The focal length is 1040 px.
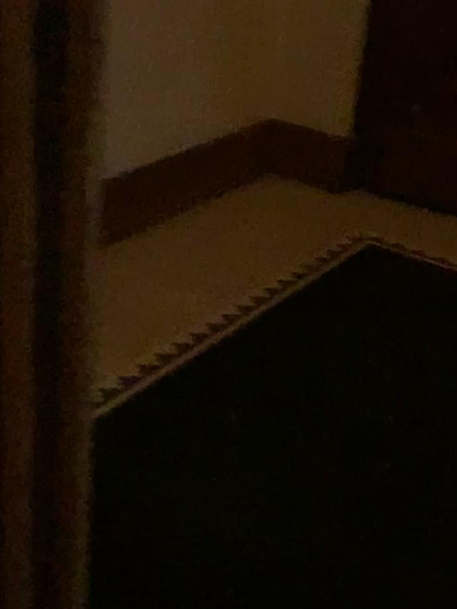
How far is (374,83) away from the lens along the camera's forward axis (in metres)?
3.92

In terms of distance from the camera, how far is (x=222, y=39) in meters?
3.70

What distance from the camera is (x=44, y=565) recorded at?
662 millimetres

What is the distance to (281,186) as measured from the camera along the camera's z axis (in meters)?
4.03

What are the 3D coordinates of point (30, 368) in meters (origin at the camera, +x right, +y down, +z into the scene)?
(-0.11, 0.04, 0.59)

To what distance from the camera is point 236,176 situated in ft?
13.1

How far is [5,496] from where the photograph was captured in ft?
2.06

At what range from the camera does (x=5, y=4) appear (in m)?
0.49

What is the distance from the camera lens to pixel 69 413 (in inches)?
24.2

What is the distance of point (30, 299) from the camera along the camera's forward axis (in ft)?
1.88
